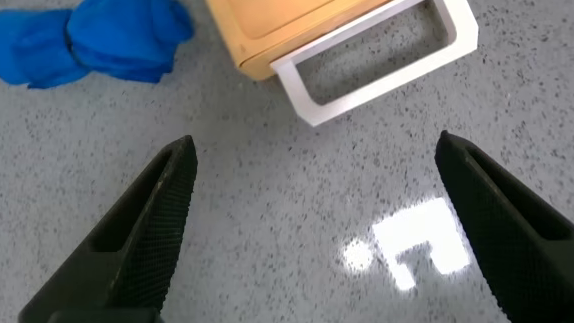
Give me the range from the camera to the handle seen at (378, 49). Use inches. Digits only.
11.0

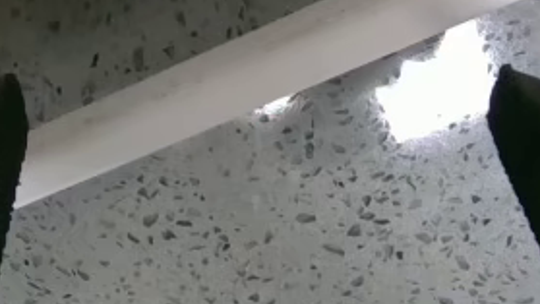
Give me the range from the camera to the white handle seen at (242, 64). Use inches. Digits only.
4.9

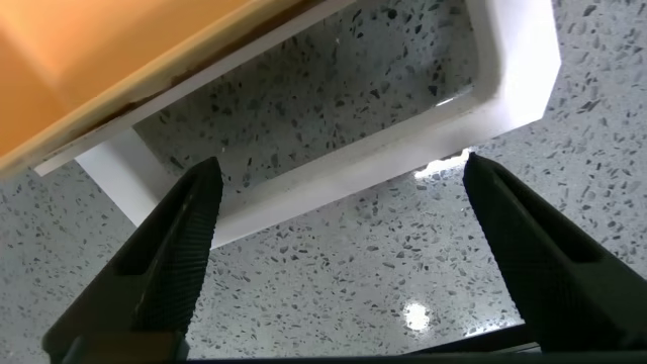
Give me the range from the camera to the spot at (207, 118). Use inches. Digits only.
5.4

